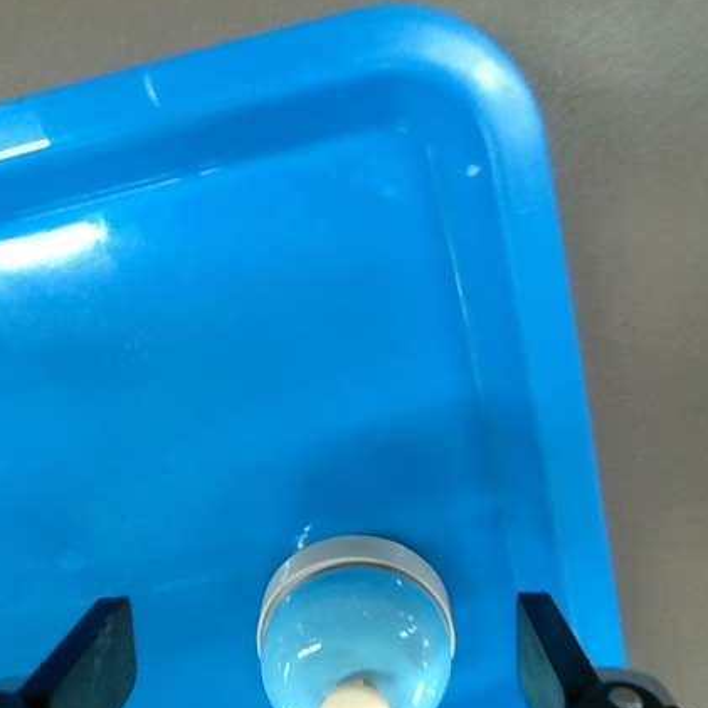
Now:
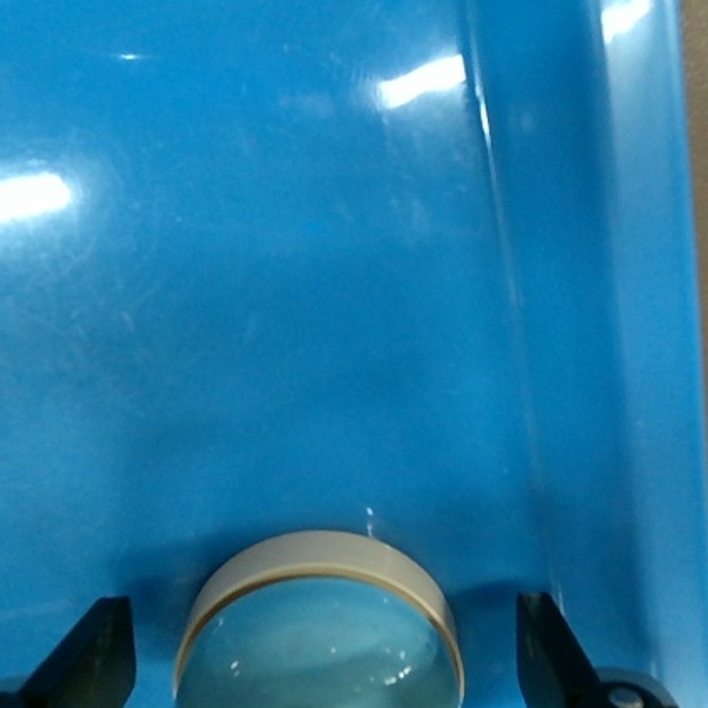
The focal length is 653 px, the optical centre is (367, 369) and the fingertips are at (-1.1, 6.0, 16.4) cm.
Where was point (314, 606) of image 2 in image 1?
[350, 587]
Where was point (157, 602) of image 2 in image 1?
[241, 587]
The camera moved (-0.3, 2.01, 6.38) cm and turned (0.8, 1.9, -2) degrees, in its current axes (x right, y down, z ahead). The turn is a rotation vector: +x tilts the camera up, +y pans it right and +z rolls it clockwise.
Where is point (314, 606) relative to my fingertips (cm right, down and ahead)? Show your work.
Match in image 1: (350, 587)
Lens distortion: small, but there's too little parallax to triangulate reliably
Depth by eye ≈ 12.9 cm
Right of the camera = (x − centre x) × depth / focal length = (314 − 367) × 12.9 / 653 = -1.0 cm
Down from the camera = (y − centre y) × depth / focal length = (606 − 369) × 12.9 / 653 = 4.7 cm
From the fingertips = (right, down, depth) − fingertips = (-1.0, 4.7, 12.9) − (-1.1, 6.0, 16.4) = (0.1, -1.3, -3.5) cm
Would closing now pinch that exact spot? maybe
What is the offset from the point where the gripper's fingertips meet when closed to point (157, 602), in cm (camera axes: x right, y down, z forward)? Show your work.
Match in image 1: (241, 587)
Lens distortion: small
With the camera's turn undone = (241, 587) rotated by (-0.8, -1.9, 2) degrees = (210, 594)
Shift in x = 210 − 157 = 53 px
Pixels from centre = 210 − 367 = -157 px
Depth = (focal length × move right − pixels from centre × move ahead) / shift = (653 × (-0.3) − (-157) × 6.38) / 53 = (-195.9 − (-1001.66)) / 53 = 805.76 / 53 = 15.2 cm
Right of the camera = (x − centre x) × depth / focal length = (157 − 367) × 15.2 / 653 = -4.9 cm
Down from the camera = (y − centre y) × depth / focal length = (602 − 369) × 15.2 / 653 = 5.4 cm
From the fingertips = (right, down, depth) − fingertips = (-4.9, 5.4, 15.2) − (-1.1, 6.0, 16.4) = (-3.8, -0.6, -1.2) cm
Would closing now pinch that exact spot? maybe
